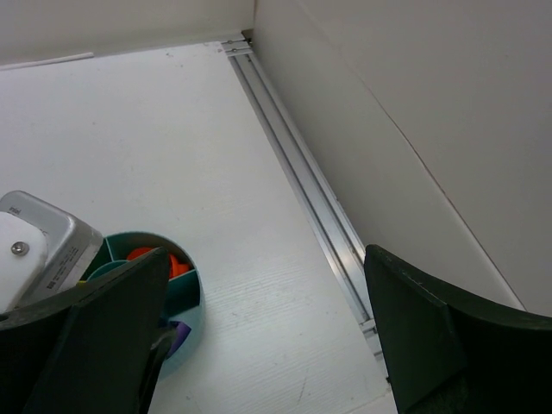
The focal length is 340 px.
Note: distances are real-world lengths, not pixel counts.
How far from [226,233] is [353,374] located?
0.795 ft

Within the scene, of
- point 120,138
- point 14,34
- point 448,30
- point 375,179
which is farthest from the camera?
point 14,34

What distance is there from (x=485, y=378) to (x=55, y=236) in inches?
6.41

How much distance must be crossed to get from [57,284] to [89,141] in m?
0.45

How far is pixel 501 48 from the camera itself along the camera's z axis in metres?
0.28

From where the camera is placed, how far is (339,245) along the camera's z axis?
509mm

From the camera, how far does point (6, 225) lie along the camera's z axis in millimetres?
144

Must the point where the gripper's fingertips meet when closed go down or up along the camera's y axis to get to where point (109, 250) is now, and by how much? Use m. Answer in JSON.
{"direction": "down", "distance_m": 0.026}

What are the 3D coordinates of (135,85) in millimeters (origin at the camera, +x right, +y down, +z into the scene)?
(-254, -222, 607)

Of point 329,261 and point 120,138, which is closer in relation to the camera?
point 329,261

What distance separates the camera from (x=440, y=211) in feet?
1.25

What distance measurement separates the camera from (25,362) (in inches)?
2.54

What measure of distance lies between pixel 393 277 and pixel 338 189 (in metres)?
0.45

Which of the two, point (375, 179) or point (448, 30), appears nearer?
point (448, 30)

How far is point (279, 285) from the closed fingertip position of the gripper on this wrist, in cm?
31.1

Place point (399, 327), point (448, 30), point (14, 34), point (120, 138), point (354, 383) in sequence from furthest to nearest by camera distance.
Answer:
point (14, 34) > point (120, 138) > point (354, 383) > point (448, 30) > point (399, 327)

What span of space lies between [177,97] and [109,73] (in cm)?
13.6

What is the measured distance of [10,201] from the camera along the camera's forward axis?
5.90 inches

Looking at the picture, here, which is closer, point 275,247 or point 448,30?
point 448,30

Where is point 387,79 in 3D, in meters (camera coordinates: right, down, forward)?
(0.131, -0.155, 0.405)

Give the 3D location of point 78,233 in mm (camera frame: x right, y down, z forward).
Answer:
(-93, 11, 157)

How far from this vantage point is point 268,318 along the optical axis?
0.43 m

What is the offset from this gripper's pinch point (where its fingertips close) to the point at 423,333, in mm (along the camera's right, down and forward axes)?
(44, 13, -60)

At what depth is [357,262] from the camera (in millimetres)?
501

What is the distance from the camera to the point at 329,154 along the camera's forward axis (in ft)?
1.85

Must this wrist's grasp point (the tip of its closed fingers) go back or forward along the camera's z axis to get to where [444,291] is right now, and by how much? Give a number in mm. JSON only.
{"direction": "back", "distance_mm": 57}

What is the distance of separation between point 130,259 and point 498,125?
0.40m
